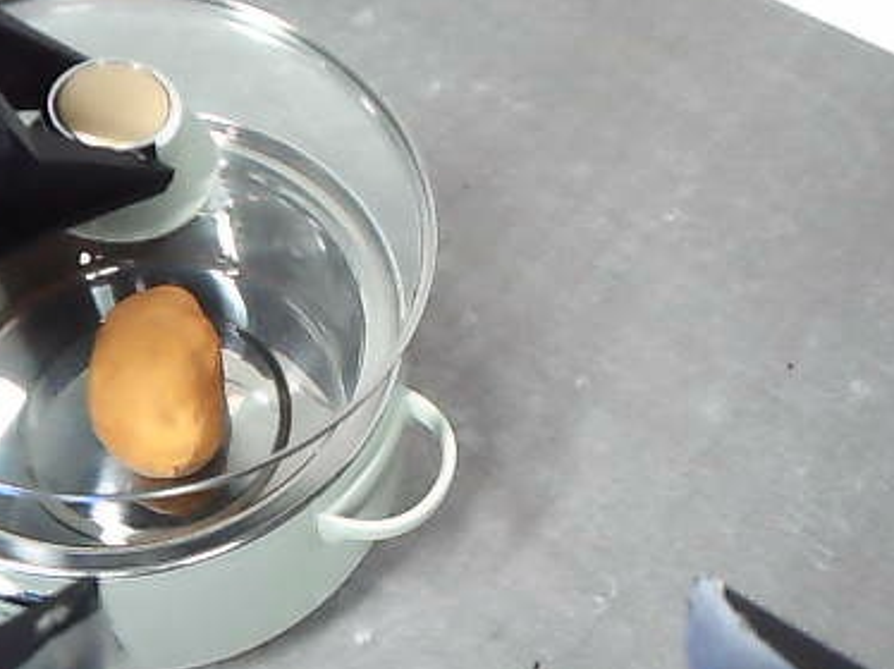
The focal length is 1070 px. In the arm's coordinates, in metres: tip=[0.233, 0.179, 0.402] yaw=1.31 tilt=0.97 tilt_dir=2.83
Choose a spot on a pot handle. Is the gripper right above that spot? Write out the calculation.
Pot handle: at (338, 529)
Spot straight below the gripper: below the image
Offset right in the image ≈ 0.000 m
Offset up in the image ≈ 0.144 m
Image right, in the arm's axes = (cos(yaw), sin(yaw)) = (cos(1.31), sin(1.31)) = (0.258, 0.966)
Image up, in the arm's axes = (-sin(yaw), cos(yaw)) = (-0.966, 0.258)
Move = offset right × image right + offset up × image up = 0.000 × (0.258, 0.966) + 0.144 × (-0.966, 0.258) = (-0.139, 0.037) m
Goal = tip + move = (0.233, 0.179) + (-0.139, 0.037) = (0.094, 0.216) m
Length of the move = √((-0.139)² + 0.037²) = 0.144 m
Lined up (within 0.02 m)? 0.144 ≥ 0.02, so no
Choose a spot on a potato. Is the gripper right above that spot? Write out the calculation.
Potato: at (156, 404)
Spot straight below the gripper: below the image
Offset right in the image ≈ -0.082 m
Offset up in the image ≈ 0.207 m
Image right, in the arm's axes = (cos(yaw), sin(yaw)) = (cos(1.31), sin(1.31)) = (0.258, 0.966)
Image up, in the arm's axes = (-sin(yaw), cos(yaw)) = (-0.966, 0.258)
Move = offset right × image right + offset up × image up = -0.082 × (0.258, 0.966) + 0.207 × (-0.966, 0.258) = (-0.221, -0.026) m
Goal = tip + move = (0.233, 0.179) + (-0.221, -0.026) = (0.012, 0.153) m
Length of the move = √((-0.221)² + (-0.026)²) = 0.223 m
Lined up (within 0.02 m)? 0.223 ≥ 0.02, so no
